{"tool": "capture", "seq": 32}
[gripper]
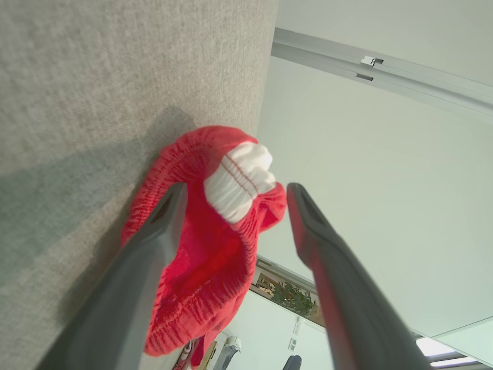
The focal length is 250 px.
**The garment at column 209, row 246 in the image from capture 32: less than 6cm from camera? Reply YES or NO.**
NO

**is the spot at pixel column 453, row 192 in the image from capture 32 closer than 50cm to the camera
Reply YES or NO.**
NO

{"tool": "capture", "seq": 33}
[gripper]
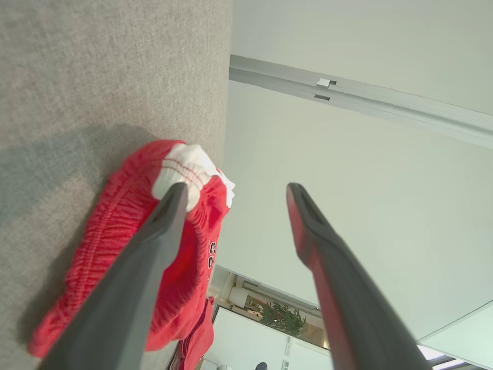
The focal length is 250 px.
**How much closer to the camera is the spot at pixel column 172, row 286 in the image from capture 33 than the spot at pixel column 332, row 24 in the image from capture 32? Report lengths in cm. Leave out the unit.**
34.3

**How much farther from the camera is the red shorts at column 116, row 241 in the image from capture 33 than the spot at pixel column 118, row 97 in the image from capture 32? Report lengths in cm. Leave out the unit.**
3.7

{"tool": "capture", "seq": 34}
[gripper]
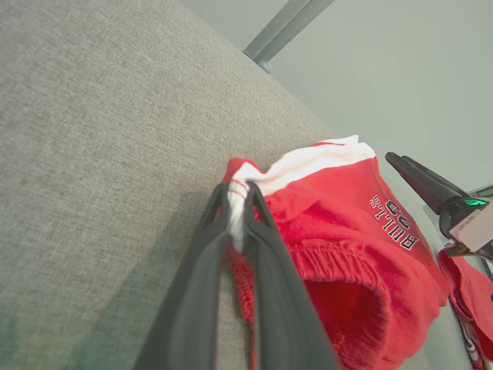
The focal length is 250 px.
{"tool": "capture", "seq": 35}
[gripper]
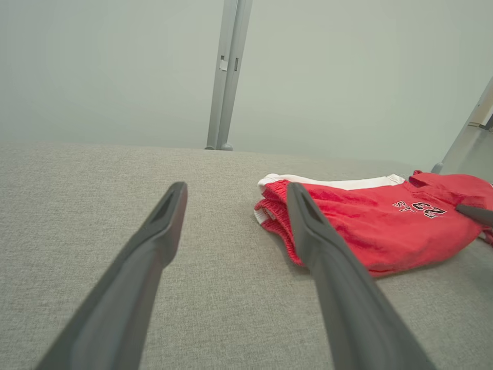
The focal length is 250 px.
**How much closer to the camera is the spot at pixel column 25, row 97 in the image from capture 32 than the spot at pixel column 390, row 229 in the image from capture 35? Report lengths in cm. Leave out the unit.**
23.9

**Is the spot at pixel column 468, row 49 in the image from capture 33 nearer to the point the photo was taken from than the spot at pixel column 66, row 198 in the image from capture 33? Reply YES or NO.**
NO

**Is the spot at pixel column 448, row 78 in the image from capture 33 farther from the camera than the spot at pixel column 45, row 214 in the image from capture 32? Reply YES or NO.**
YES

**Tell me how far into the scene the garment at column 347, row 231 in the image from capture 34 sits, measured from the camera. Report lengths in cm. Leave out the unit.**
13.2

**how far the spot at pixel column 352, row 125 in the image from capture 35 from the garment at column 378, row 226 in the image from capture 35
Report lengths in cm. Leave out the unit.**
69.8

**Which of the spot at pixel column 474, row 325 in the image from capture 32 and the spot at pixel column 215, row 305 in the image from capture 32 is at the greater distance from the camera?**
spot at pixel column 474, row 325 in the image from capture 32

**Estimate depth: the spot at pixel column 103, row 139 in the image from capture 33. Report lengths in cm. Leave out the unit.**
11.9

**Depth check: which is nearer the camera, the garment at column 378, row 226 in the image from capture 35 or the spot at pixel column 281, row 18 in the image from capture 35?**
garment at column 378, row 226 in the image from capture 35

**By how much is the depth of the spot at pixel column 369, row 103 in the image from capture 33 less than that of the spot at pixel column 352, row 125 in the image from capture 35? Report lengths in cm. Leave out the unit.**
33.9

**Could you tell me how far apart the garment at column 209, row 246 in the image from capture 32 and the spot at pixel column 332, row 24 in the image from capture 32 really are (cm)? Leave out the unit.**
52.6

